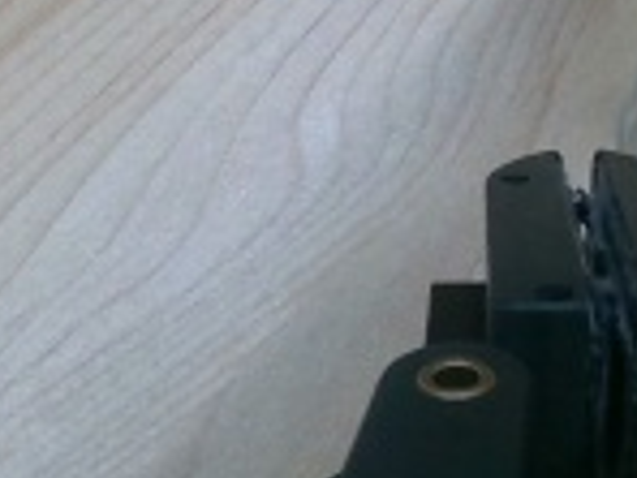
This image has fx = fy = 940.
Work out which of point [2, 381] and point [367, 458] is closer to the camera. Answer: Point [367, 458].
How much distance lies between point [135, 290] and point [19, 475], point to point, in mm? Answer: Roughly 30 mm.
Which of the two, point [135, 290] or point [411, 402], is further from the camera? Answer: Point [135, 290].
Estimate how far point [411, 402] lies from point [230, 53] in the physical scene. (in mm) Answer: Roughly 107 mm.
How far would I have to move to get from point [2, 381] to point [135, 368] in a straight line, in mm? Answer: Roughly 19 mm.
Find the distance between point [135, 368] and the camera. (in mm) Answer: Roughly 147 mm.
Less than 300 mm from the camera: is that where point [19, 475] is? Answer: Yes.
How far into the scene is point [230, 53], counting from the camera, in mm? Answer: Roughly 168 mm.
